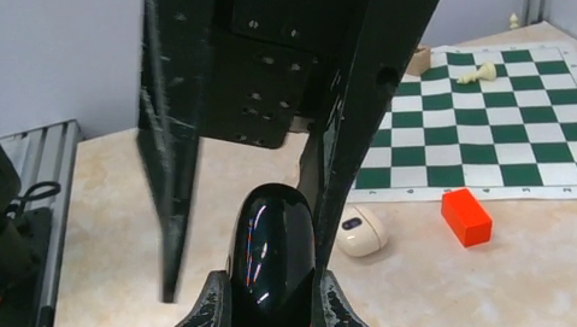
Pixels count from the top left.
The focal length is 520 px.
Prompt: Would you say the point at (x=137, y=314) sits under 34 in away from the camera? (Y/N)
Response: Y.

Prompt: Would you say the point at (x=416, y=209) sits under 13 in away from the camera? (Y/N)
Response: N.

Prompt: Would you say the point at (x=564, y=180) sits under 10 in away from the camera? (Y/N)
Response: N.

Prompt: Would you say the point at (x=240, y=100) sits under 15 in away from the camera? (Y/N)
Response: Y.

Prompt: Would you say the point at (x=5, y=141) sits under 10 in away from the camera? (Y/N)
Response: N.

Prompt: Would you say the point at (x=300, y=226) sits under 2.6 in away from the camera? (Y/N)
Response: N.

